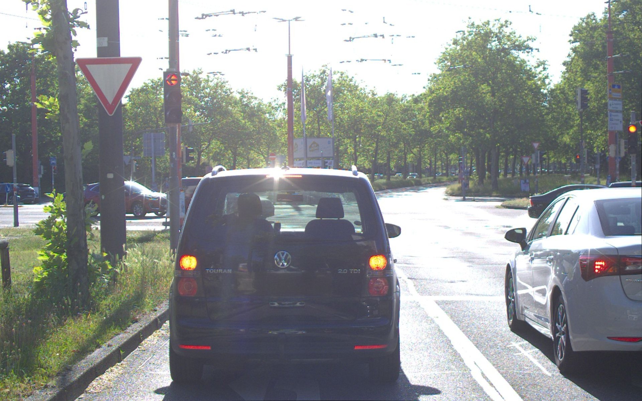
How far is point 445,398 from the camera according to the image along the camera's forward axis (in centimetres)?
815

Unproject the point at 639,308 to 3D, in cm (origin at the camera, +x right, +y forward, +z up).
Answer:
(228, 813, -79)

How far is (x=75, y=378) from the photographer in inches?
322

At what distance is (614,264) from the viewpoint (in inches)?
326

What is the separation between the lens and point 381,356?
315 inches

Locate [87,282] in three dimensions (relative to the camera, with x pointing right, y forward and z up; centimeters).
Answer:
(-253, 1253, -94)

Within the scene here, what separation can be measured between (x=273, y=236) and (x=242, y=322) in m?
1.86

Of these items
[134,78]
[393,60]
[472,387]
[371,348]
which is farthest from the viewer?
[393,60]

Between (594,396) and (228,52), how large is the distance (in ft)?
85.9

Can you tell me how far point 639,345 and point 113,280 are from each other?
6724 millimetres

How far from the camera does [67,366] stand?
336 inches

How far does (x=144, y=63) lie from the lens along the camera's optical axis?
1454cm

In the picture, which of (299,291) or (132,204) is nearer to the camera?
(299,291)

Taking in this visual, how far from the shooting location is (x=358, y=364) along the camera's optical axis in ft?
27.8

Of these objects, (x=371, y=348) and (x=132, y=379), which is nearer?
(x=371, y=348)

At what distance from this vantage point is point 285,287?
8.06 meters

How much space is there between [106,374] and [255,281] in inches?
68.4

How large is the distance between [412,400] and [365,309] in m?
0.75

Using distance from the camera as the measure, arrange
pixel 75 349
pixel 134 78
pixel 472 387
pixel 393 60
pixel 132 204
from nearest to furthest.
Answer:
pixel 472 387
pixel 75 349
pixel 134 78
pixel 393 60
pixel 132 204

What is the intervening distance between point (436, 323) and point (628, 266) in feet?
14.6

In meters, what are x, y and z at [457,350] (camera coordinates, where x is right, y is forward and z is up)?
(1.27, 10.45, -1.39)

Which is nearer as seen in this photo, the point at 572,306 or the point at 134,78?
the point at 572,306

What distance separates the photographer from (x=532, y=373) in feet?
29.9
